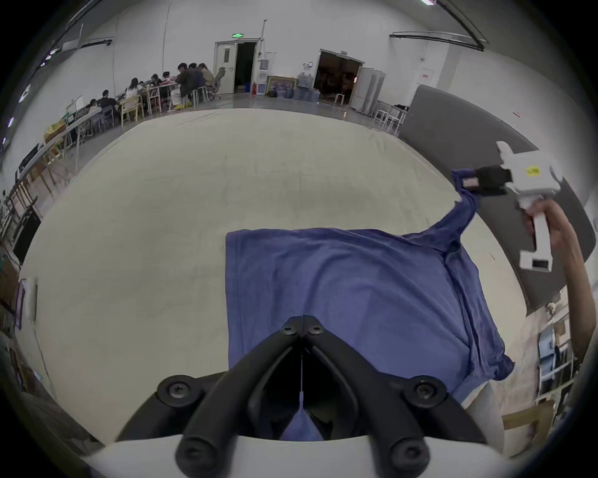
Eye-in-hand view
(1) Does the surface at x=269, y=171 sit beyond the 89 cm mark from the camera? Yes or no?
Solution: no
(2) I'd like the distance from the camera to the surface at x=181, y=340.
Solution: 16.8 cm
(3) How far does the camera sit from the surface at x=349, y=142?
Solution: 71.4 cm
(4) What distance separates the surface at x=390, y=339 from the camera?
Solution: 21.2 cm
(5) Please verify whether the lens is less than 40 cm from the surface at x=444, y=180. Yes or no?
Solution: no
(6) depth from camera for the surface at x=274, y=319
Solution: 21.1 cm
